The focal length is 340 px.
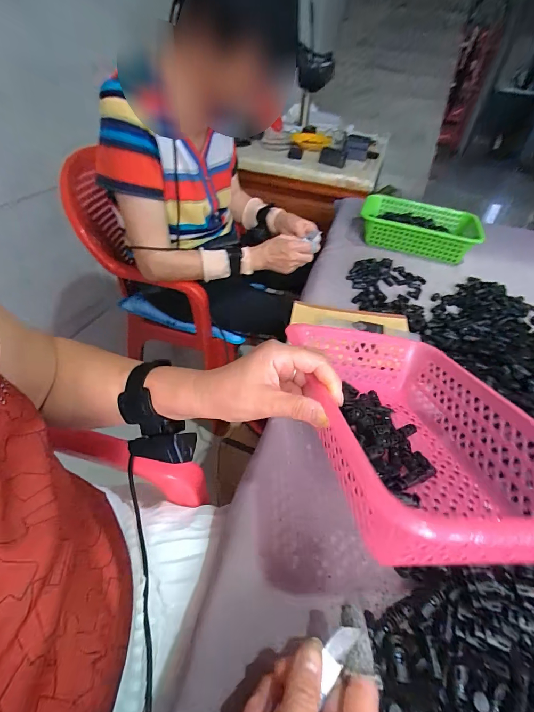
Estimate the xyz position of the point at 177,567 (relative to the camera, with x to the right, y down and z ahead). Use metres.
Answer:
(-0.098, 0.231, 0.371)

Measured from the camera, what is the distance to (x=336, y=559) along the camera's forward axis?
12.88 inches

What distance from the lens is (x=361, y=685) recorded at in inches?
8.46

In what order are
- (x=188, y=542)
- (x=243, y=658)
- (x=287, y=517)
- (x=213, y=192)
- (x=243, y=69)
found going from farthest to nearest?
(x=213, y=192), (x=243, y=69), (x=188, y=542), (x=287, y=517), (x=243, y=658)

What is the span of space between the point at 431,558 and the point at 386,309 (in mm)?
504

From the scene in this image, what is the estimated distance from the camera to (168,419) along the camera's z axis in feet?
1.13

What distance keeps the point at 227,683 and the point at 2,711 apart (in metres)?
0.15

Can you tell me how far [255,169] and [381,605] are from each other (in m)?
1.78

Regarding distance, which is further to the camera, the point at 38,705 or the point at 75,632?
the point at 75,632

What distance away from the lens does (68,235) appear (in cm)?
113.3

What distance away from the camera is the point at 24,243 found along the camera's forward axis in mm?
1148

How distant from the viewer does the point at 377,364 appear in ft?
1.57

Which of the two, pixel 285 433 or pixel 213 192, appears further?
pixel 213 192

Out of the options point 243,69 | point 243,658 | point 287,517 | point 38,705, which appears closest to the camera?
point 38,705

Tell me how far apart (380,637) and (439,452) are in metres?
0.19

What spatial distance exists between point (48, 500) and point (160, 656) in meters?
0.24

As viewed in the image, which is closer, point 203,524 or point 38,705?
point 38,705

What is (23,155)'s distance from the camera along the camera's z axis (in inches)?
35.52

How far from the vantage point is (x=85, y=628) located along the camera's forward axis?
246 mm

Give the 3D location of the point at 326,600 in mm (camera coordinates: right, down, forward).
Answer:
(53, 215, 300)

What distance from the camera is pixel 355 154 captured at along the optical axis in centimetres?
192.5

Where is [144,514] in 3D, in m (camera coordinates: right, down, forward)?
(-0.156, 0.200, 0.432)

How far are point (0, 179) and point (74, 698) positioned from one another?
121.7 centimetres
